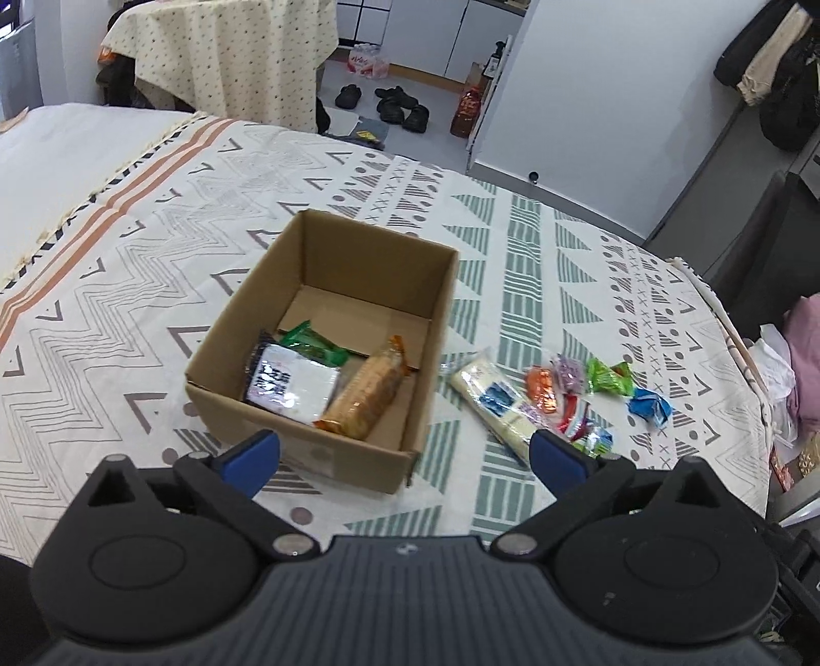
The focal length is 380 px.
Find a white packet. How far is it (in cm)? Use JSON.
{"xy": [295, 383], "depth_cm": 28.2}
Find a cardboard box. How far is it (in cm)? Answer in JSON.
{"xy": [308, 451], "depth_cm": 22.2}
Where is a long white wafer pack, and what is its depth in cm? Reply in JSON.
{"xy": [492, 397], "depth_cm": 33.9}
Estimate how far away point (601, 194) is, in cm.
142.8
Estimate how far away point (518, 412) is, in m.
0.330
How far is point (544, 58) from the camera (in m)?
1.052
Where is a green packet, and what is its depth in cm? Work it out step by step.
Pixel: (313, 346)
Opposite edges: (289, 330), (348, 359)
Size in pixels = sqrt((348 - 289)**2 + (359 - 330)**2) = 66 px
True size ~ 5.8 cm
Depth = focal length * true size / size in pixels = 380 * 5.8 / 66 = 33.4 cm
